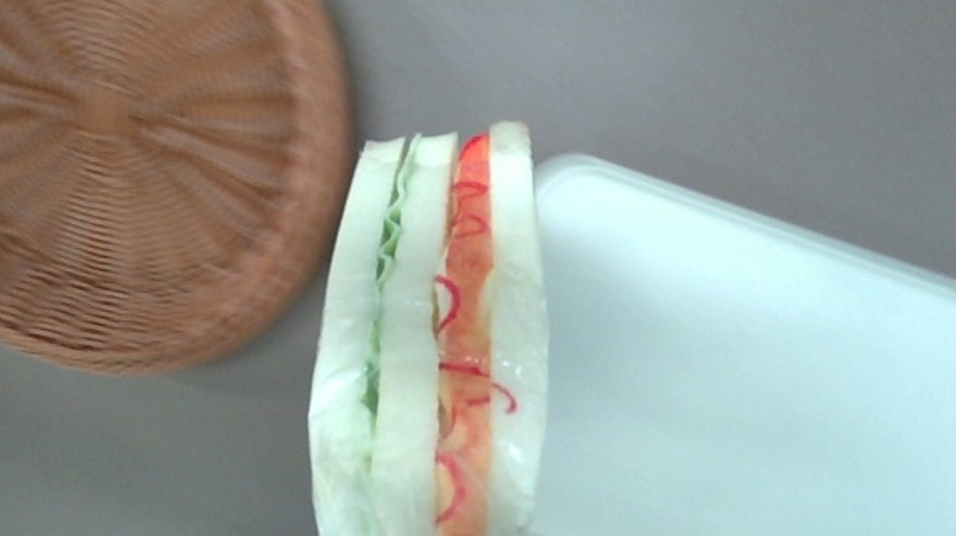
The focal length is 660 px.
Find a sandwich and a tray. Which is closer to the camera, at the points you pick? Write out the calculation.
Sandwich: at (432, 405), depth ≈ 12.2 cm
Tray: at (774, 422), depth ≈ 41.0 cm
Depths: 12.2 < 41.0
Answer: sandwich
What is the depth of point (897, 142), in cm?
35.9
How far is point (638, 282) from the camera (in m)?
0.392
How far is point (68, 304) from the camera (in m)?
0.402
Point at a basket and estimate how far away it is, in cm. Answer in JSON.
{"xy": [118, 137], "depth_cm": 38.3}
